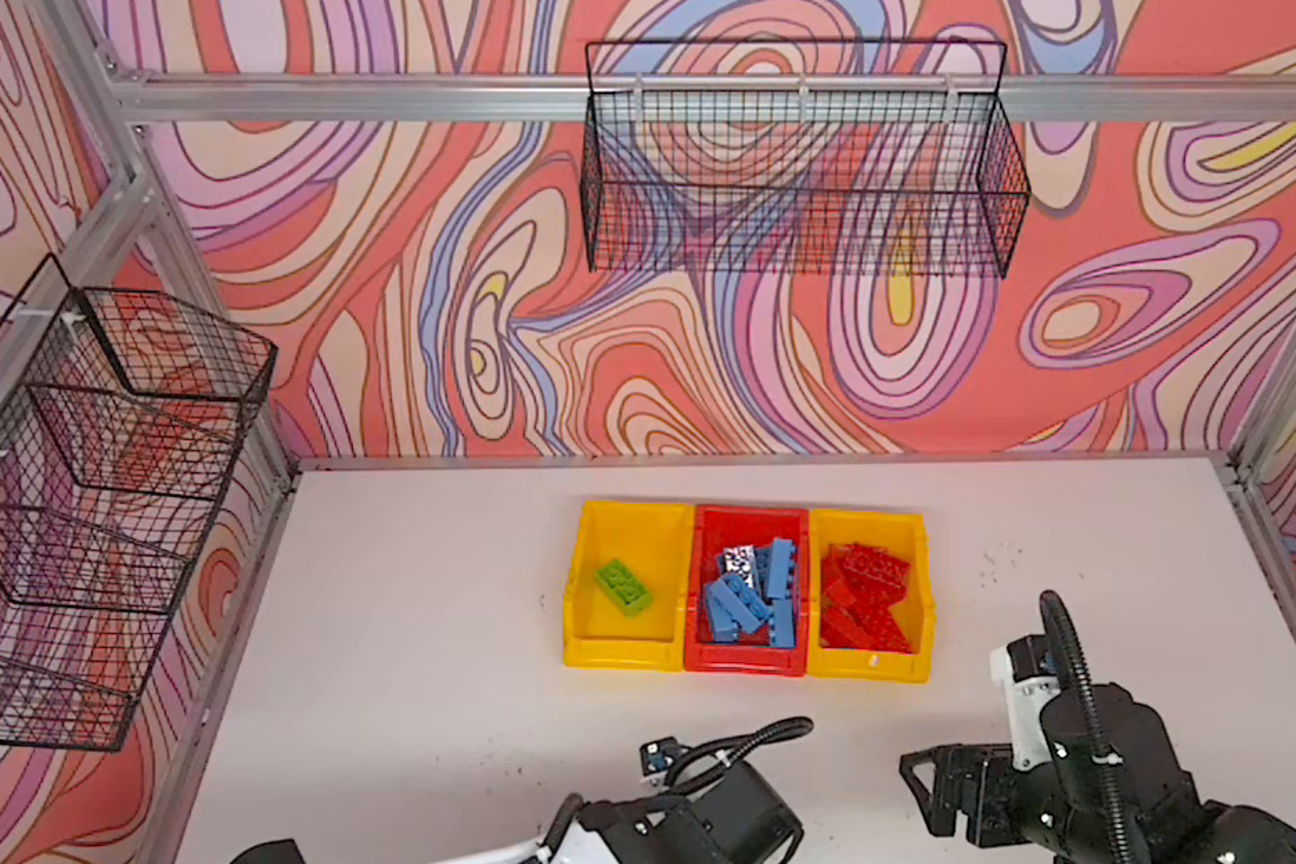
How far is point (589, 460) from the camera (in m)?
1.275
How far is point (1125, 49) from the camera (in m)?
0.930
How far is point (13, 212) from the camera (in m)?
0.821
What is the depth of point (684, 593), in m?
1.017
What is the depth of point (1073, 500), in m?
1.257
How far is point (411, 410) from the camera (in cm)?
122.7
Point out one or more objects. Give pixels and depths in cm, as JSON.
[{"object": "blue lego brick", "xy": [734, 605], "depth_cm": 103.8}, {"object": "pile of red legos", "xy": [863, 585], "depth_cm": 108.7}, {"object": "red plastic bin", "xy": [715, 528], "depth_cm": 106.9}]
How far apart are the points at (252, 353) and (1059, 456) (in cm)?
93.5
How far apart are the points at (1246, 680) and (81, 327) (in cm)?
113.9
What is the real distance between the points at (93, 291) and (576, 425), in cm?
53.7
